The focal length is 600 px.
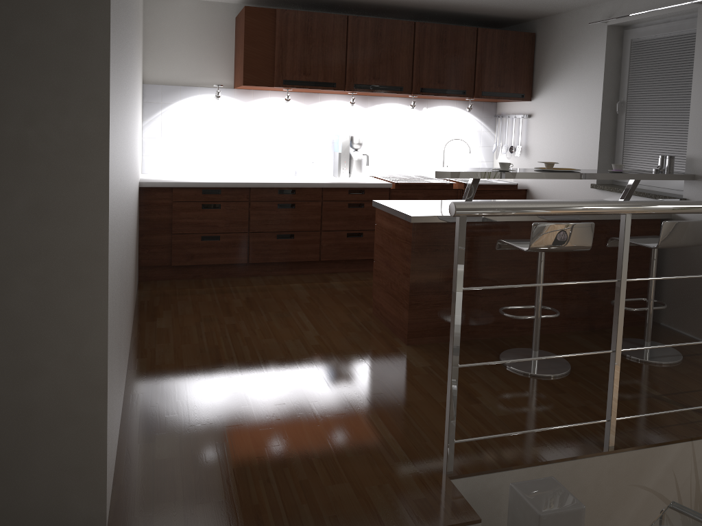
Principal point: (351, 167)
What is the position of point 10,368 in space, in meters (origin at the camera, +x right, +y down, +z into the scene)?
(-1.01, 0.60, 1.78)

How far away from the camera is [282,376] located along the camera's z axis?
122 inches

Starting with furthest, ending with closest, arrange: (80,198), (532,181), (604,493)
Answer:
1. (532,181)
2. (604,493)
3. (80,198)

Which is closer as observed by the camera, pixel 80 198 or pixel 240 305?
pixel 80 198

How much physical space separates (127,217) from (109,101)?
1253 mm

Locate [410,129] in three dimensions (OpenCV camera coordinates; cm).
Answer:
(59, -38, 600)

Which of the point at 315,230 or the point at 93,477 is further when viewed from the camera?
the point at 315,230

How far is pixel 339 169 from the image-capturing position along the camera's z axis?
5.58 m

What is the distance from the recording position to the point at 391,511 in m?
2.06

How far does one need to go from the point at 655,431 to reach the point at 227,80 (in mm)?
4197

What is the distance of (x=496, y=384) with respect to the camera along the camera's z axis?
311 cm

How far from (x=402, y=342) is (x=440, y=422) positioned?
0.96 meters

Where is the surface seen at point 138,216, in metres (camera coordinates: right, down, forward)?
(-1.61, 0.37, 4.54)

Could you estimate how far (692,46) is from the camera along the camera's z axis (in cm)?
414

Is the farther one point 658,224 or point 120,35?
point 658,224

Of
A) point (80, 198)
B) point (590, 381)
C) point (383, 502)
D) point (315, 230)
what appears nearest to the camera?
point (80, 198)

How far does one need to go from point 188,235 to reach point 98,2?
3.27 m

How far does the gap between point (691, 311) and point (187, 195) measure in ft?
12.2

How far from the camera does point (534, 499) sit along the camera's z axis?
2.11m

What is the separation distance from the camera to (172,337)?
3595mm

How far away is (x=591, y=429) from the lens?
2.68 metres

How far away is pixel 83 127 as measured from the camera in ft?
5.87

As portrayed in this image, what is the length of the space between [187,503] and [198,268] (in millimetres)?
2925
